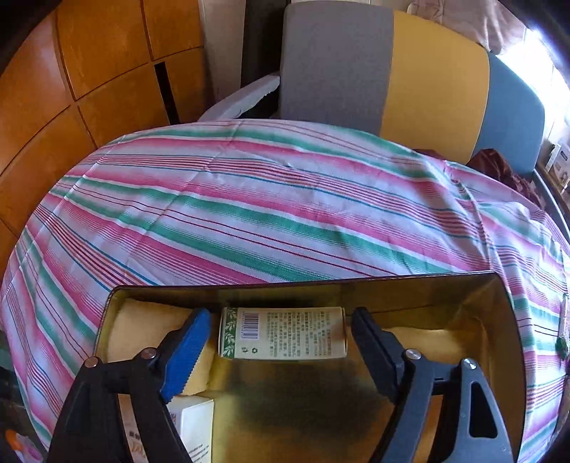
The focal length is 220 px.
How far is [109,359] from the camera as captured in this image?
92 mm

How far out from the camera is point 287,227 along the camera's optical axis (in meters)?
0.194

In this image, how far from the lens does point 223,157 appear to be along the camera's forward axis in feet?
0.857

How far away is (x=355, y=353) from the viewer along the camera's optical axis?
12.9 centimetres

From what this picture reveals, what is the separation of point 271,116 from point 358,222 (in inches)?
28.63

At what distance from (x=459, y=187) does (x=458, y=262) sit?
140mm

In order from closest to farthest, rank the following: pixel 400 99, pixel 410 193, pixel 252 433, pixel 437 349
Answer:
pixel 252 433
pixel 437 349
pixel 410 193
pixel 400 99

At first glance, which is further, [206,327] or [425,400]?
[206,327]

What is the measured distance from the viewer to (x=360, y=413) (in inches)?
4.20

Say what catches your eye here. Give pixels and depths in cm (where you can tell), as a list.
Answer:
- tin box (498, 302)
- carton (283, 332): 11.4 cm

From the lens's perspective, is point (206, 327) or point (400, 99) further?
point (400, 99)

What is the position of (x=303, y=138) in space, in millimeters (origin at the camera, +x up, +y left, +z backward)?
(149, -31, -266)

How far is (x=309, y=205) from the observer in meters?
0.207

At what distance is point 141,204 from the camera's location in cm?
22.8

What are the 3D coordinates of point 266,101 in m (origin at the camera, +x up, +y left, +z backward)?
(0.541, 0.050, -0.670)

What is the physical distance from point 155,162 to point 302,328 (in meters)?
0.318

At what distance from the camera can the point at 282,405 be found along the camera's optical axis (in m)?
0.114

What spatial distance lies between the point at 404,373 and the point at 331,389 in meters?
0.073
